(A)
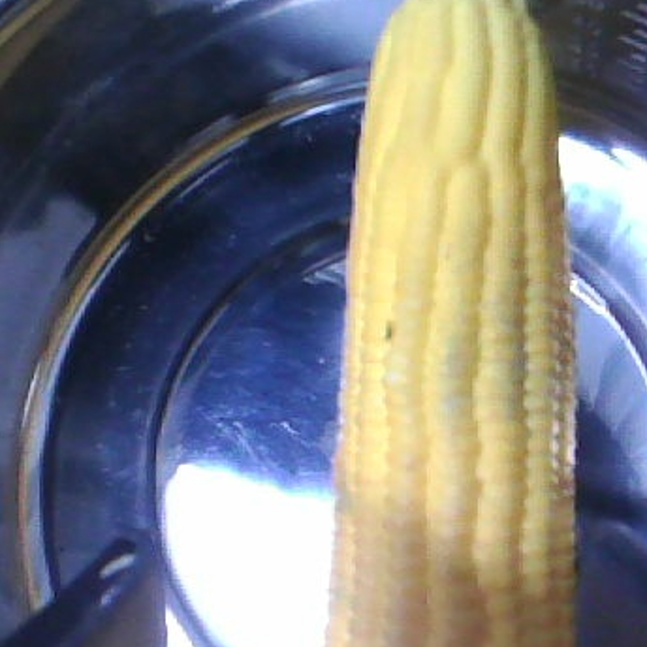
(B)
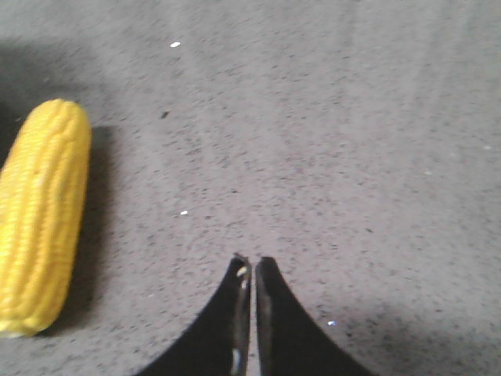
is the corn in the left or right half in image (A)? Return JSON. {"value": "right"}
